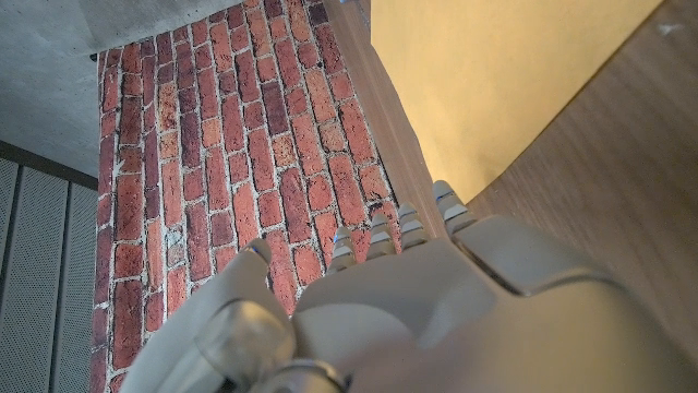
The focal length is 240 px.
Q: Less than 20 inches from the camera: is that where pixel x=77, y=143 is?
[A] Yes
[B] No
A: [B]
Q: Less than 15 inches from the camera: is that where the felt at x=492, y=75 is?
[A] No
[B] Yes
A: [B]
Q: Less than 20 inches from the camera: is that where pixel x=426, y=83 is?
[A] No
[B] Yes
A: [B]
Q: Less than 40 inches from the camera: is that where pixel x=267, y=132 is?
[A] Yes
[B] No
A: [A]
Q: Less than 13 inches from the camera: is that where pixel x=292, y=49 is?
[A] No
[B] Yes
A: [A]
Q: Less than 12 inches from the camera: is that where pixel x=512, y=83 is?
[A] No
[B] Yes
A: [B]
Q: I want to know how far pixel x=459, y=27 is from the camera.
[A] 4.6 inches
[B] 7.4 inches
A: [B]
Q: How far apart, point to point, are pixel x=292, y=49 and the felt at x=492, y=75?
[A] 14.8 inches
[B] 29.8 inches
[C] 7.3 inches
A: [B]
